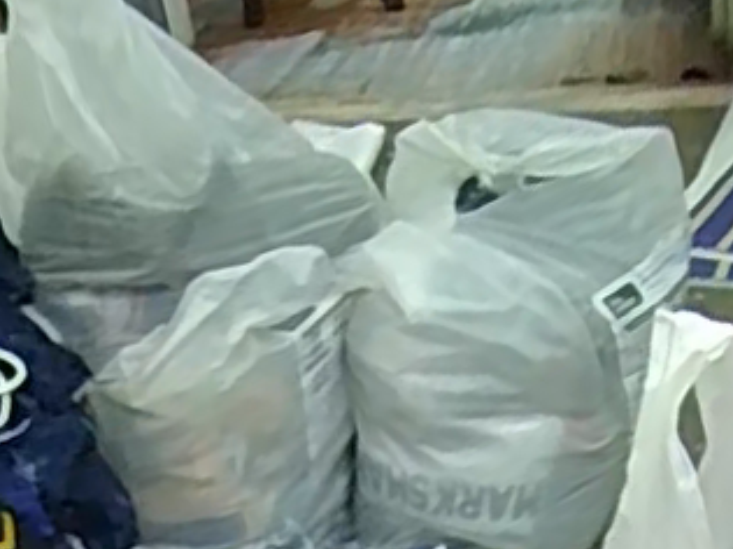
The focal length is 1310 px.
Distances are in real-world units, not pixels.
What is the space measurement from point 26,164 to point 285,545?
475 mm

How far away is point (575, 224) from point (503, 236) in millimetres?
88

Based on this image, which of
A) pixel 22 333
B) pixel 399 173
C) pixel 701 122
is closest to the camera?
pixel 22 333

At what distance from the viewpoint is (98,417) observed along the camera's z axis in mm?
1287

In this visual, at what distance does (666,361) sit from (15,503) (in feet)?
2.071

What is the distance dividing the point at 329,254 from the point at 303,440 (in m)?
0.209

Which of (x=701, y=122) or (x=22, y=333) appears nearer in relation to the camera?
(x=22, y=333)

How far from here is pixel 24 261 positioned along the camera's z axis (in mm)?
1353

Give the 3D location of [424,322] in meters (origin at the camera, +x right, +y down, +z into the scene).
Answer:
(0.061, 0.050, 1.378)

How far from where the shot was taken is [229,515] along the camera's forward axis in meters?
1.343

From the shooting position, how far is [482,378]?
4.585 feet

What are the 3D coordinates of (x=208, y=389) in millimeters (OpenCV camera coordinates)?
(-151, 111, 1282)

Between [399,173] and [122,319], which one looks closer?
[122,319]

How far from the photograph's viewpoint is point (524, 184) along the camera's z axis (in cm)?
152.2

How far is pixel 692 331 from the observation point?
0.686m

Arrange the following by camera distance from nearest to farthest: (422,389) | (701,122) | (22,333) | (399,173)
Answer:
(22,333), (422,389), (399,173), (701,122)

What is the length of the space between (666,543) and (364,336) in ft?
2.465

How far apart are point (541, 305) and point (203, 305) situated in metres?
0.370

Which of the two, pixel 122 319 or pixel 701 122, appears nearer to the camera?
pixel 122 319

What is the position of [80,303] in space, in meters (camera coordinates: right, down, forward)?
(-0.285, 0.030, 1.354)

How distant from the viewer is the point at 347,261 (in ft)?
4.769

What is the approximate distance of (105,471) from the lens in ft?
4.082

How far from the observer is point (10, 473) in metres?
1.110
